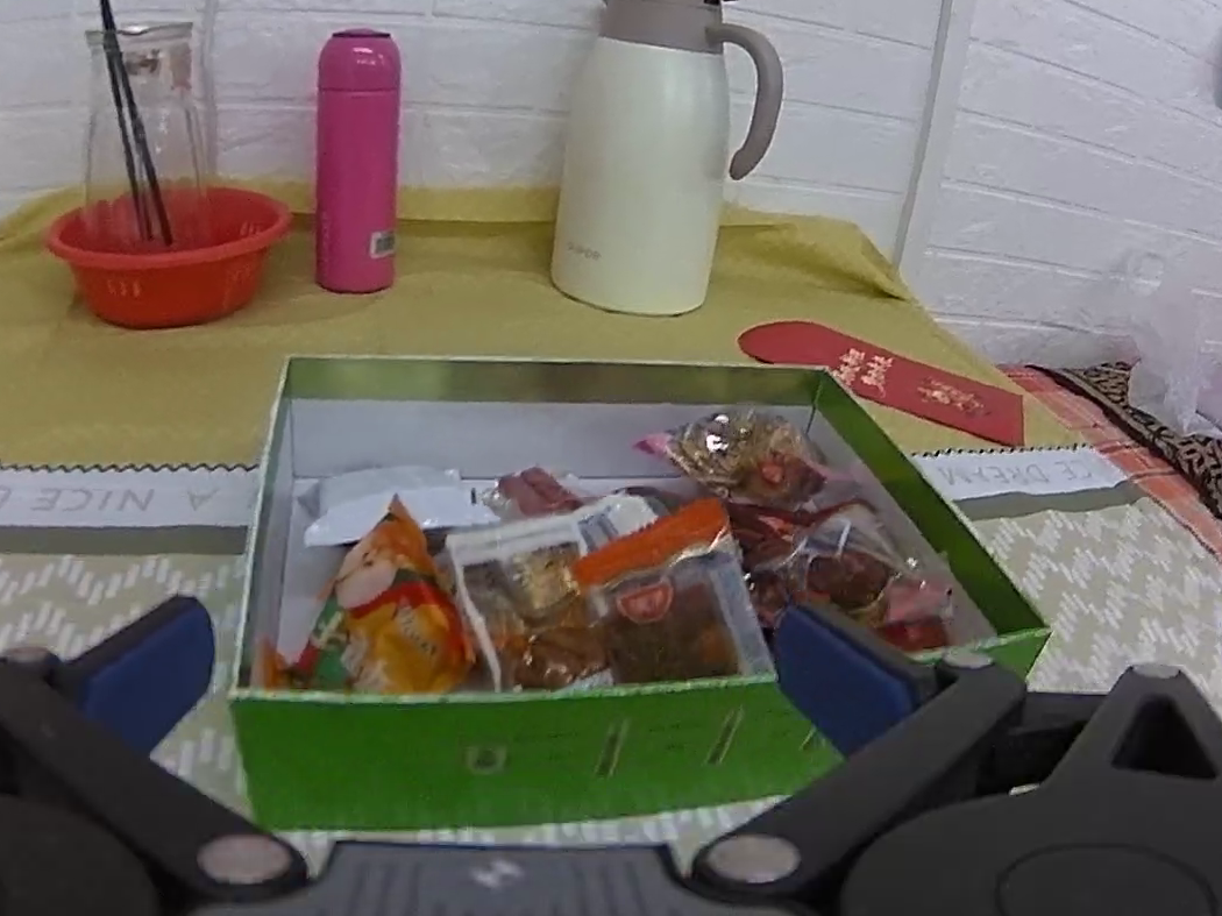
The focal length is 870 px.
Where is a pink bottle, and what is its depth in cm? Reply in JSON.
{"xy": [356, 113], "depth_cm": 59.3}
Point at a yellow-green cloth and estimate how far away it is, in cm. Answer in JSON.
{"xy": [7, 370], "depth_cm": 49.0}
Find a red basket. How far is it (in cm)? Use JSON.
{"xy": [149, 291], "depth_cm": 53.9}
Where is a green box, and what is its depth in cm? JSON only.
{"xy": [324, 759], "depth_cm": 22.9}
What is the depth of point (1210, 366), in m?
0.770
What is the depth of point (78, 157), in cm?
64.9
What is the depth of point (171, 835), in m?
0.061
